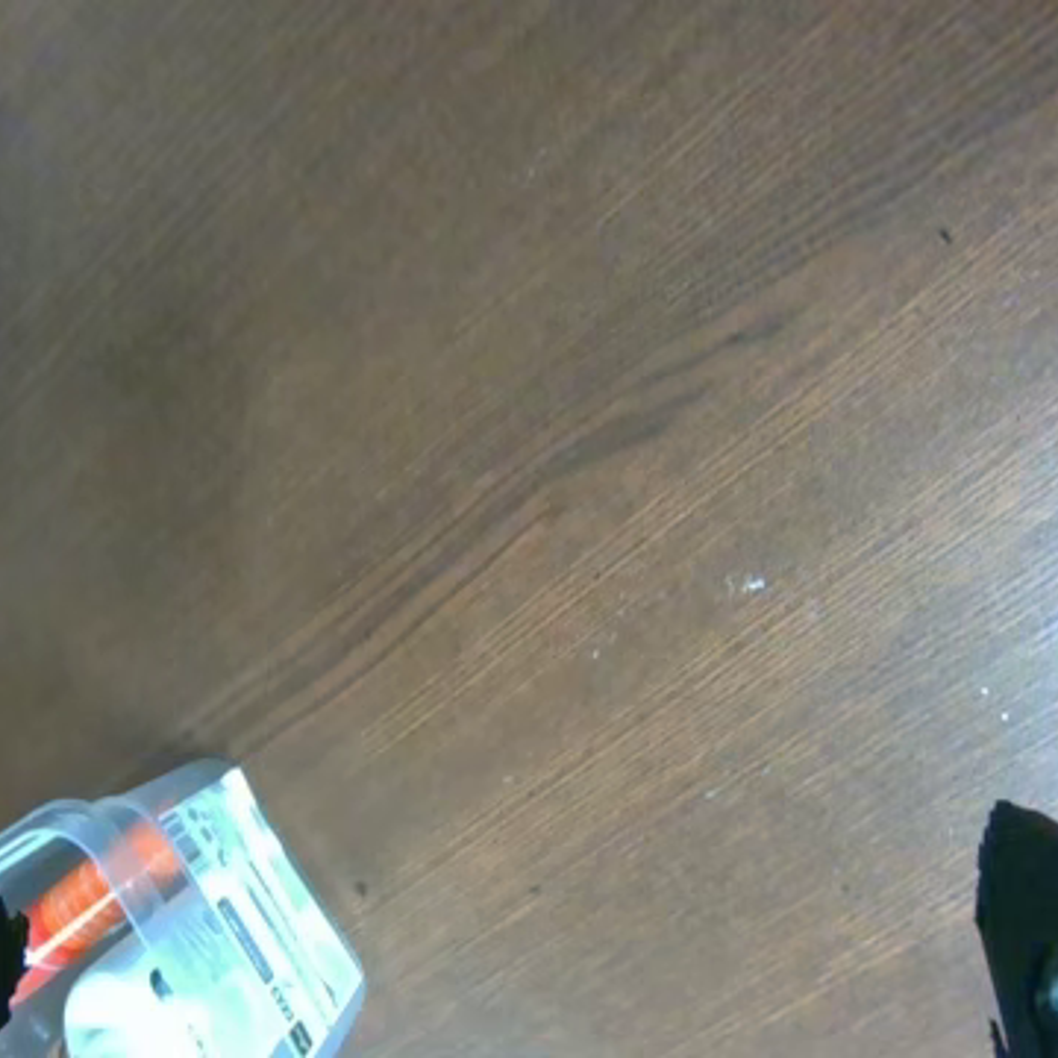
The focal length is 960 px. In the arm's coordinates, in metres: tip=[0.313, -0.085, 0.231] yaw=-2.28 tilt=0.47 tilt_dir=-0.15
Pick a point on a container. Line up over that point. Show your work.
Container: at (192, 959)
Going straight down, the gripper lands at: (633, 603)
Offset right in the image ≈ -0.124 m
Offset up in the image ≈ -0.104 m
Image right, in the arm's axes = (cos(yaw), sin(yaw)) = (cos(-2.28), sin(-2.28)) = (-0.651, -0.759)
Image up, in the arm's axes = (-sin(yaw), cos(yaw)) = (0.759, -0.651)
Move = offset right × image right + offset up × image up = -0.124 × (-0.651, -0.759) + (-0.104) × (0.759, -0.651) = (0.002, 0.162) m
New position = tip + move = (0.313, -0.085) + (0.002, 0.162) = (0.315, 0.077) m
Length of the move = √(0.002² + 0.162²) = 0.162 m
Already lined up (within 0.02 m)? 0.162 ≥ 0.02, so no
